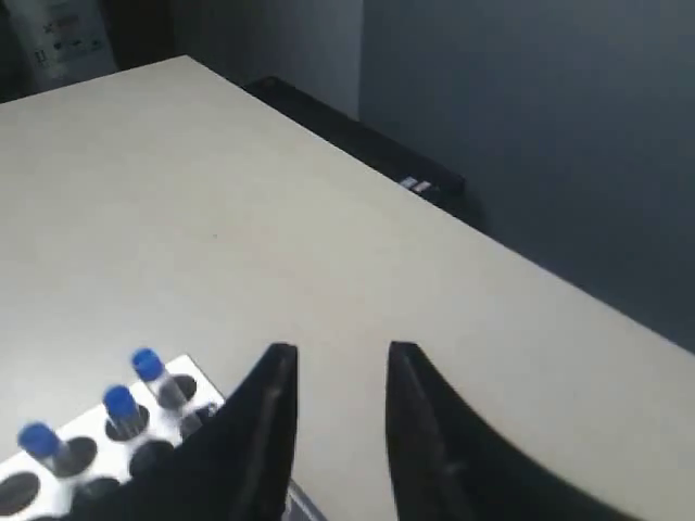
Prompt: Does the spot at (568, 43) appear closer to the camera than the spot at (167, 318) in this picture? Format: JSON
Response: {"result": false}

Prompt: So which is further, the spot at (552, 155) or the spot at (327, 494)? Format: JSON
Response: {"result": "spot at (552, 155)"}

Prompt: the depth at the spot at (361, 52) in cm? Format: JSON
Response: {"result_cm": 100.3}

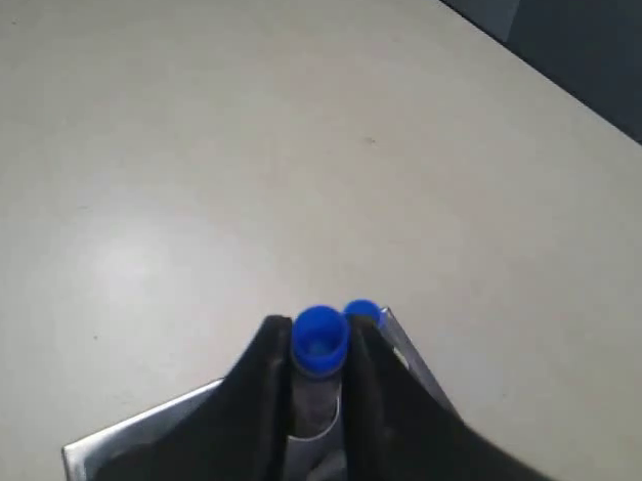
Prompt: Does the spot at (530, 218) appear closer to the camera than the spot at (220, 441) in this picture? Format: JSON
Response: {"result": false}

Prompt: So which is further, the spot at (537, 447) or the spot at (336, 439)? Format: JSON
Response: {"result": "spot at (537, 447)"}

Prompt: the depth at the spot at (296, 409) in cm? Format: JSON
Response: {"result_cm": 13.0}

